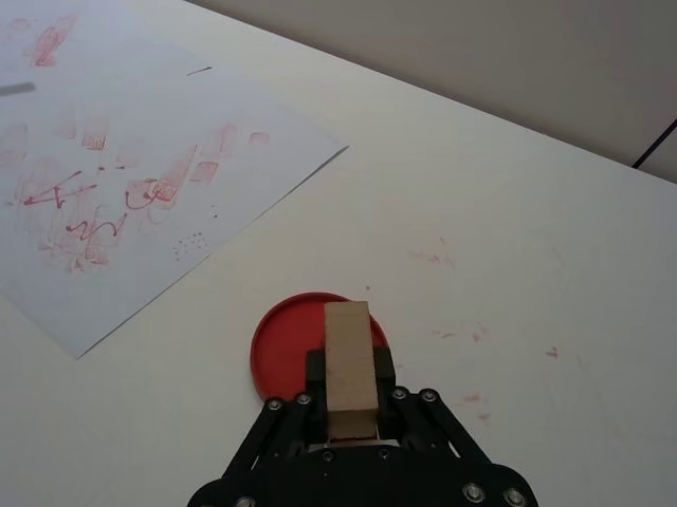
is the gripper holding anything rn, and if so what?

Yes, it's holding a light brown rectangular wooden block.

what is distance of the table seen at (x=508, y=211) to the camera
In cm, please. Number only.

28.2

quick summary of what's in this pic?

A wrist-camera view of a white surface with a black gripper at the bottom, a wooden block, a round red dish-like object and a sheet of paper with red marks.

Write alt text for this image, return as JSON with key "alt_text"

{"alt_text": "Black robot gripper with a wooden block above a round red object on a white table, beside a paper covered in red marks"}

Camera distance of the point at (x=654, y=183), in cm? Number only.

31.7

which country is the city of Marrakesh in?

Marrakesh is in Morocco.

